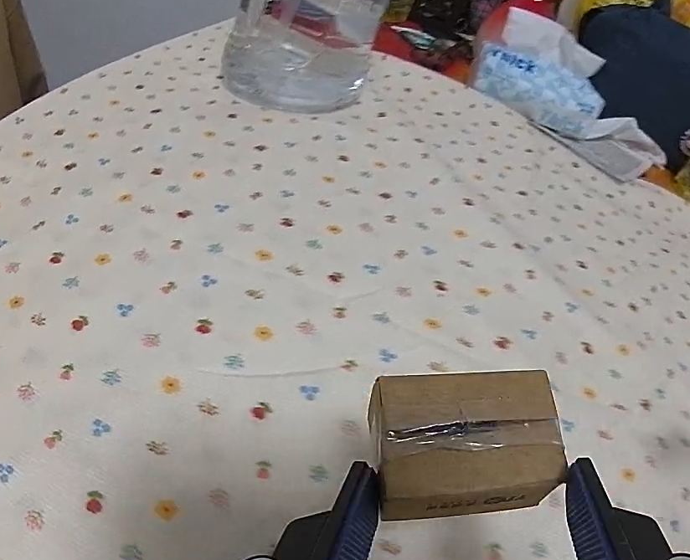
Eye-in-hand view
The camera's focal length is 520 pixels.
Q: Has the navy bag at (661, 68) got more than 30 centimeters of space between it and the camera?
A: Yes.
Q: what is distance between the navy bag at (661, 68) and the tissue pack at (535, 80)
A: About 19.5 centimeters.
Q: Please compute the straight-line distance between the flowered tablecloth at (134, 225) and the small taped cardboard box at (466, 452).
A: About 20.6 centimeters.
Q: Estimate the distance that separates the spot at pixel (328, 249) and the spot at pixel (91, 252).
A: About 12.2 centimeters.
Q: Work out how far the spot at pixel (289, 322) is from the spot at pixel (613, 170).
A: About 40.6 centimeters.
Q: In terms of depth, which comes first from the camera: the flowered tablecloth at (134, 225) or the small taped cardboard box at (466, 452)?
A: The small taped cardboard box.
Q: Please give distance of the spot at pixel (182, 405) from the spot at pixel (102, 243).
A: About 10.2 centimeters.
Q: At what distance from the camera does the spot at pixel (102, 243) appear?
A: About 23.5 centimeters.
